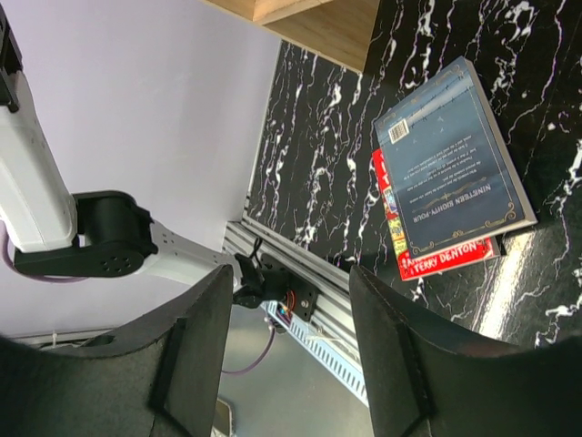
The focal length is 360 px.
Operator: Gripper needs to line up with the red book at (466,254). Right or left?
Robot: Right.
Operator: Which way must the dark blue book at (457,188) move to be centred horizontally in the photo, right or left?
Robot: Left.
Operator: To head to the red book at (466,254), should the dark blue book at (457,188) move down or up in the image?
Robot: Down.
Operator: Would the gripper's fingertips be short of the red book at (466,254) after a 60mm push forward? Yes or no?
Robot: Yes.
